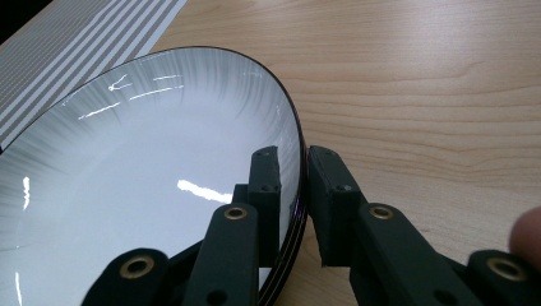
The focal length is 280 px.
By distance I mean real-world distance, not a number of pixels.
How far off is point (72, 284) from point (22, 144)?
3.60 inches

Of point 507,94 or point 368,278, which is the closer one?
point 368,278

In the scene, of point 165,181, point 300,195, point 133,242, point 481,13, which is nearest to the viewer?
point 300,195

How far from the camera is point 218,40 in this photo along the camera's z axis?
0.848 ft

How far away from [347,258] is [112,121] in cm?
17.0

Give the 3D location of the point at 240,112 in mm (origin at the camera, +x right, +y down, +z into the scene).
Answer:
(-16, -22, 154)

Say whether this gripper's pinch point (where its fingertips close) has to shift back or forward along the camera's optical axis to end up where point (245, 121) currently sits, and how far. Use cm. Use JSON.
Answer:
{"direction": "forward", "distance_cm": 3.8}

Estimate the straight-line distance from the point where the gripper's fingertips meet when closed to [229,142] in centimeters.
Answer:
5.4

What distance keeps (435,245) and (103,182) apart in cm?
18.1

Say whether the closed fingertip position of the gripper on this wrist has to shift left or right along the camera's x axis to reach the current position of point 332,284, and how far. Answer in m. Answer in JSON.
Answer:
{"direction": "right", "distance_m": 0.019}

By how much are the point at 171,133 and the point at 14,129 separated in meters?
0.214

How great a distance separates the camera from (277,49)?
8.91 inches

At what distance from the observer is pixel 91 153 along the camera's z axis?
17.7 cm

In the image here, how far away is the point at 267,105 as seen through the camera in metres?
0.134

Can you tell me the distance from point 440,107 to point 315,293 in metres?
0.121

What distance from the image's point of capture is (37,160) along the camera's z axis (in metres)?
0.166

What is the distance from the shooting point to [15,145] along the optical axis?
0.529ft

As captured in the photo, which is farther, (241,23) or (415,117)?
(241,23)

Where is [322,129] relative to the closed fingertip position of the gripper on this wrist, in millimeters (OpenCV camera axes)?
(23, -21, 58)

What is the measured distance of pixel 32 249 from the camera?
144 mm

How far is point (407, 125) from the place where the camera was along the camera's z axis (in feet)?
0.510

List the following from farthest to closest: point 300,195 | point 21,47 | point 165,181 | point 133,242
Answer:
point 21,47, point 165,181, point 133,242, point 300,195

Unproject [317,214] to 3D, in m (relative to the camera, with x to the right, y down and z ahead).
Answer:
(0.014, 0.018, 0.082)

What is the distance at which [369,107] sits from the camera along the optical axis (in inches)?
6.67

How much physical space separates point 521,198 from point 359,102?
0.092 m

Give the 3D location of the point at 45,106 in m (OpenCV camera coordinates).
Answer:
(-0.228, -0.047, 0.280)

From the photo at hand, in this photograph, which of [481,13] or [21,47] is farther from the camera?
[21,47]
